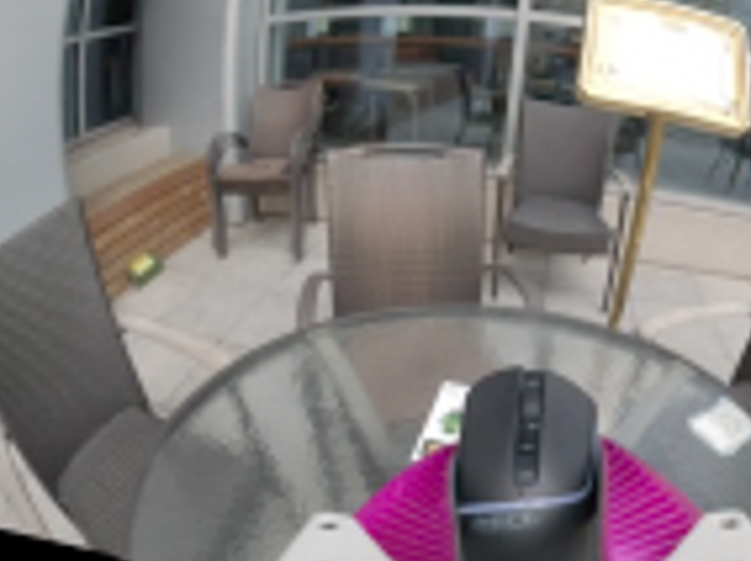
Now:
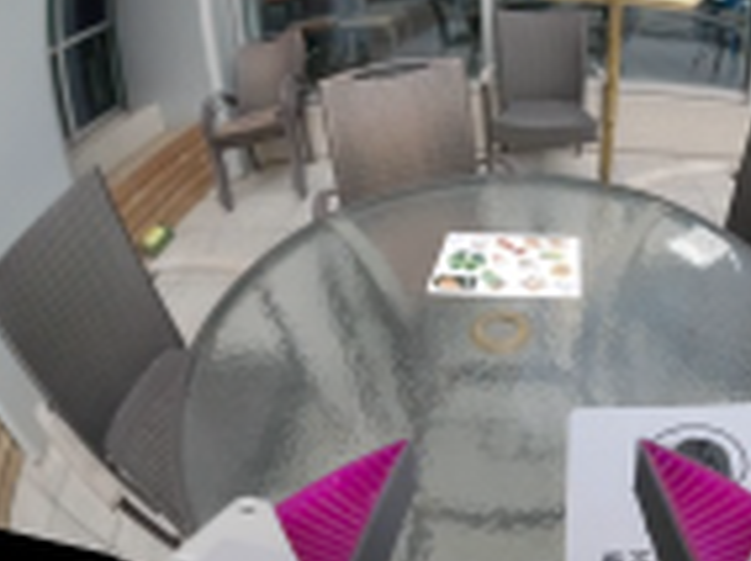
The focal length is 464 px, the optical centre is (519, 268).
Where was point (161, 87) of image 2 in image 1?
[174, 109]
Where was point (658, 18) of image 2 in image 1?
[691, 128]
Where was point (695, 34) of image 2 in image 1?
[717, 139]
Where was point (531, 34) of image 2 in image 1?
[556, 128]
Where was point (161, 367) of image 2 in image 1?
[122, 425]
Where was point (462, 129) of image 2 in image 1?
[473, 229]
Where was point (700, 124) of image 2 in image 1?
[714, 239]
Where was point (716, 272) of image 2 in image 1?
[741, 459]
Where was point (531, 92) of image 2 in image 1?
[548, 190]
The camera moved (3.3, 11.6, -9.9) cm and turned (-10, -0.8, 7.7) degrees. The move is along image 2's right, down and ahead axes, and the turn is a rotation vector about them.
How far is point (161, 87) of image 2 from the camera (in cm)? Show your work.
Match in image 1: (174, 109)
Lens distortion: too large to triangulate
Depth by eye ≈ 244.1 cm
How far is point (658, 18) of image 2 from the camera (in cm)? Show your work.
Match in image 1: (691, 128)
Lens distortion: too large to triangulate
Depth by eye ≈ 269.8 cm
